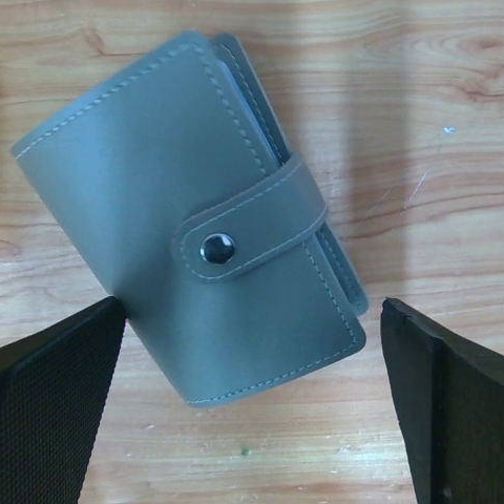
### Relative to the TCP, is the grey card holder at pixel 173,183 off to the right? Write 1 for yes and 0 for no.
0

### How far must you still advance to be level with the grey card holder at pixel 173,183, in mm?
14 mm

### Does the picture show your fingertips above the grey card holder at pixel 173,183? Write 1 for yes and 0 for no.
0

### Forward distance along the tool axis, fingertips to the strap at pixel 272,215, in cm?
0.5 cm

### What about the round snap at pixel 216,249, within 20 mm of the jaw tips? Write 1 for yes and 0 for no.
0

